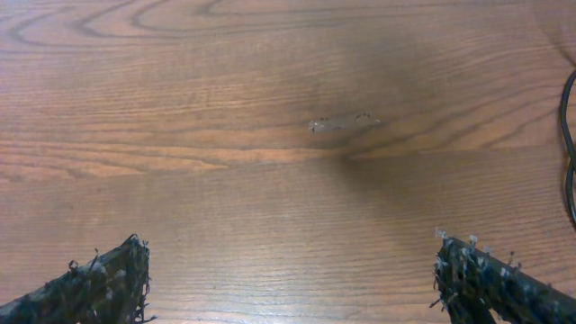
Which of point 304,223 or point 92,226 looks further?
point 92,226

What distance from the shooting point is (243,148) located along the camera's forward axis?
347 millimetres

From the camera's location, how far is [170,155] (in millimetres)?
356

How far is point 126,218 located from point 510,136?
44.0cm

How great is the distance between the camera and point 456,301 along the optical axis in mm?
79

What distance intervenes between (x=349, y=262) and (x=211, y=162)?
189 mm

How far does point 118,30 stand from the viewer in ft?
1.423

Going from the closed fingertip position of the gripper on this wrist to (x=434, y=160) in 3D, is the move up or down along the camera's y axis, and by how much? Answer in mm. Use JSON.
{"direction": "up", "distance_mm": 35}

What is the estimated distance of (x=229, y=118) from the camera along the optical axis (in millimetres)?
363

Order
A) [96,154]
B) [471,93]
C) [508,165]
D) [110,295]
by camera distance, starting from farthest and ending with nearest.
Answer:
1. [96,154]
2. [471,93]
3. [508,165]
4. [110,295]

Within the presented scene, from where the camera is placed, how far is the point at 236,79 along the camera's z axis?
0.380 metres

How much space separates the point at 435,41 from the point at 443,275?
1.186 ft

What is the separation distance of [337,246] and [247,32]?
30.3 cm

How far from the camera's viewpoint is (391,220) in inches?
11.88

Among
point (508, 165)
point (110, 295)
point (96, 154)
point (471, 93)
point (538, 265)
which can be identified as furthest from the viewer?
point (96, 154)

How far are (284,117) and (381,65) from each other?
0.137 m

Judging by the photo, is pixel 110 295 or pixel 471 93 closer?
pixel 110 295

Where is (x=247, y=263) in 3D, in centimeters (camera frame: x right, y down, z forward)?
(-4.0, 10.7, 30.5)

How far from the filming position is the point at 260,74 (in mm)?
378

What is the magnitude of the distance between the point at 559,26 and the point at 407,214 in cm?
30.3

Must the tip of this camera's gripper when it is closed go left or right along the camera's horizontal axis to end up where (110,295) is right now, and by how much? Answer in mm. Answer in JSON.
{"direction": "left", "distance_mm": 47}

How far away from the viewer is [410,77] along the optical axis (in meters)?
0.352

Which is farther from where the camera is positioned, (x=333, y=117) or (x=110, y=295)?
(x=333, y=117)

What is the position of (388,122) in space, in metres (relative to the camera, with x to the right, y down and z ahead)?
(0.119, -0.044, 0.337)

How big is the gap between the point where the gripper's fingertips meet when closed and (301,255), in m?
0.217

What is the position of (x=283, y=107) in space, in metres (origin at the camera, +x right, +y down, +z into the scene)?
(-0.003, -0.065, 0.359)

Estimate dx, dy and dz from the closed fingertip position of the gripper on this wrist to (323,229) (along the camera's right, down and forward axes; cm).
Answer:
(4.0, 3.7, 21.2)
